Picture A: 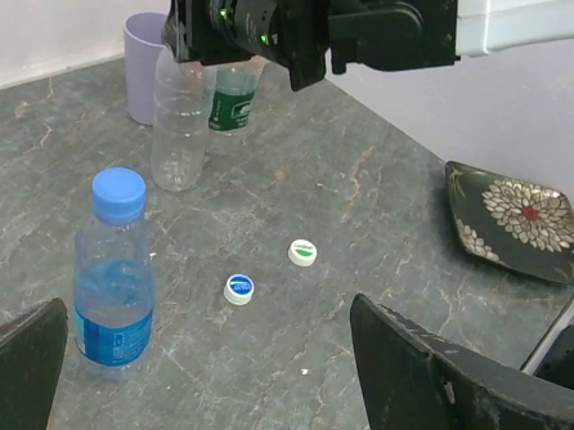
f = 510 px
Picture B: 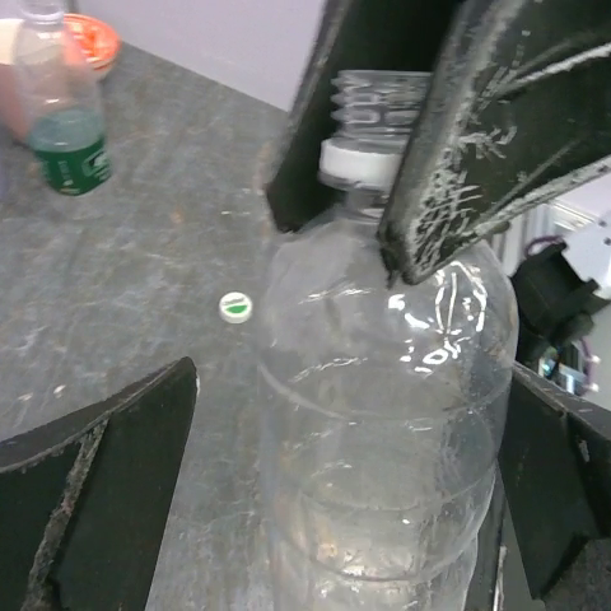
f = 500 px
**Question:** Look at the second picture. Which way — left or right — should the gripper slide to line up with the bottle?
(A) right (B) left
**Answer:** B

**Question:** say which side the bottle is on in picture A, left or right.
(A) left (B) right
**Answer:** A

